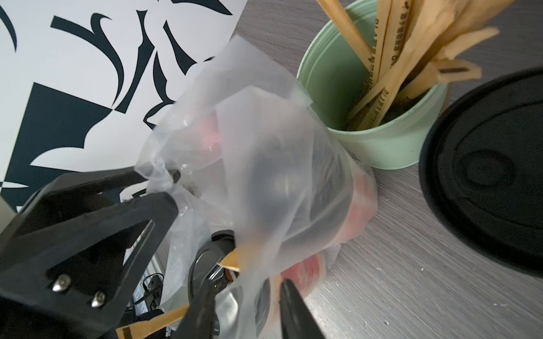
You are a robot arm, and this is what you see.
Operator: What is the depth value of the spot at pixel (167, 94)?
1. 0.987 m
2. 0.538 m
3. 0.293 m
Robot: 2.
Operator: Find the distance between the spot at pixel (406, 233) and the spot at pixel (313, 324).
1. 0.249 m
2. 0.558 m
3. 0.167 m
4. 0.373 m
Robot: 1.
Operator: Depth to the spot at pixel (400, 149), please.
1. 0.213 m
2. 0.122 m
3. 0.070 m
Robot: 1.
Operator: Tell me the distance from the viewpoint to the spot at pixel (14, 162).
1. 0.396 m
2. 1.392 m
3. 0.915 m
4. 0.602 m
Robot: 1.
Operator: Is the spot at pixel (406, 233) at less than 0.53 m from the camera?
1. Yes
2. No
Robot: 1.
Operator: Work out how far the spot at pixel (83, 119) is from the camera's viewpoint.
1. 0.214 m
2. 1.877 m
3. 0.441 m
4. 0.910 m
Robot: 3.
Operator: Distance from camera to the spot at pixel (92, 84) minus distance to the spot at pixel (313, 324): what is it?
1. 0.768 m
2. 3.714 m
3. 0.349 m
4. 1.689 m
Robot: 3.
